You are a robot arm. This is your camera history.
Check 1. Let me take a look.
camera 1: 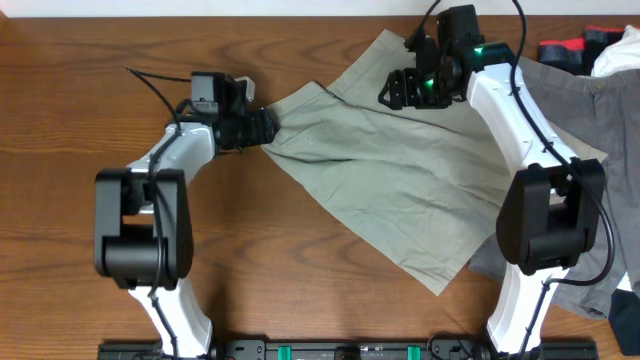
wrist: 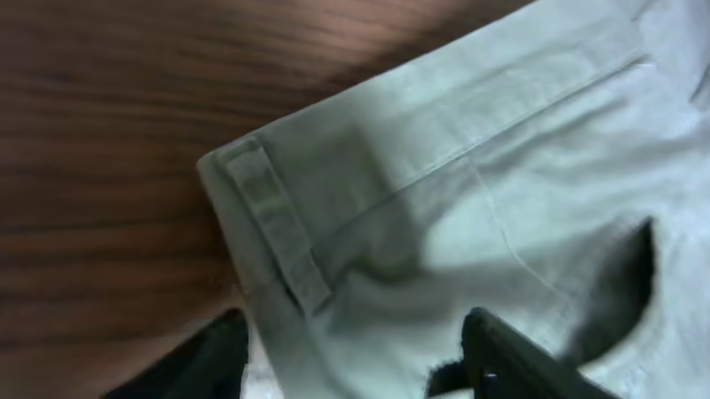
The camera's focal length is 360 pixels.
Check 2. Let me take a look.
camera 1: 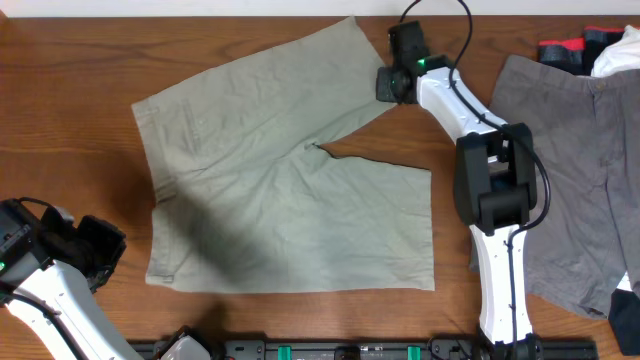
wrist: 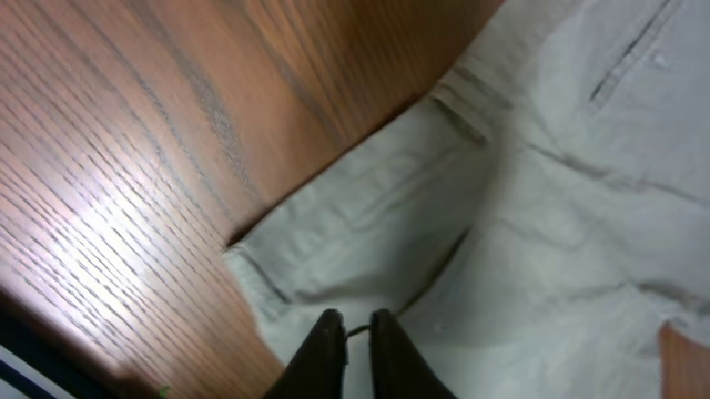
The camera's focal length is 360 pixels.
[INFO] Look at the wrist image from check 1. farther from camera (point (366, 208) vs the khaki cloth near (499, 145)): khaki cloth near (499, 145)
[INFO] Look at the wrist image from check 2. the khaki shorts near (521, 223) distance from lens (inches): 11.5
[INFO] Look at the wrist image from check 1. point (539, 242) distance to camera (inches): 6.8
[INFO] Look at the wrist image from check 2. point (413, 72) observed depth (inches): 9.1
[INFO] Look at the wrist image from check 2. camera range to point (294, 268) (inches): 9.4
